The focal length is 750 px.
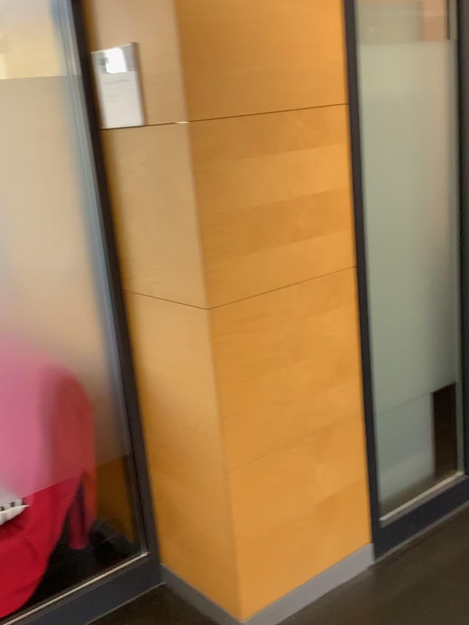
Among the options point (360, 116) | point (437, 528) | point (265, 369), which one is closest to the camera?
point (265, 369)

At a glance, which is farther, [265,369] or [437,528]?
[437,528]

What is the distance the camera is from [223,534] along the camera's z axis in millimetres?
2231

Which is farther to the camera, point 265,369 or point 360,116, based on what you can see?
point 360,116

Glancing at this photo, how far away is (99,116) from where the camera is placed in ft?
7.10

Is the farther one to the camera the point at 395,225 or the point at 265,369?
the point at 395,225

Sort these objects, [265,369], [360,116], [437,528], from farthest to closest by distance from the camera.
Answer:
[437,528] → [360,116] → [265,369]

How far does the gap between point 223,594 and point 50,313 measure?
1.02m

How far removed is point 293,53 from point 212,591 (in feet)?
5.40

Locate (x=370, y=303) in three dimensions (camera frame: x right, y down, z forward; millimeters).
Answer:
(492, -35, 2711)

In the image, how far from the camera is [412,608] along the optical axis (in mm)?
2378

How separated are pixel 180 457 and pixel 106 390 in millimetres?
382

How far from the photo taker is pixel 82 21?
6.93 feet

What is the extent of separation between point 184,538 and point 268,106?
136 cm

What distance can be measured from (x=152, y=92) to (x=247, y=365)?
82cm

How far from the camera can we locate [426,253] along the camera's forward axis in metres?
2.75

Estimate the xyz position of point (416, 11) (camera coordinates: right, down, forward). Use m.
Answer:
(0.62, -1.02, 2.55)

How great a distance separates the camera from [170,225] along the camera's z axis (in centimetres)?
204

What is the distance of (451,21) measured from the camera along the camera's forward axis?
258 cm

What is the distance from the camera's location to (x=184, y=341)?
6.90 ft

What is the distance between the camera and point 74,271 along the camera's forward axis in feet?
7.65

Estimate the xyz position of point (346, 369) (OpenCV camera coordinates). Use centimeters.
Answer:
(37, 19, 250)

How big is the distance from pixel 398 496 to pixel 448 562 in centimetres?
43
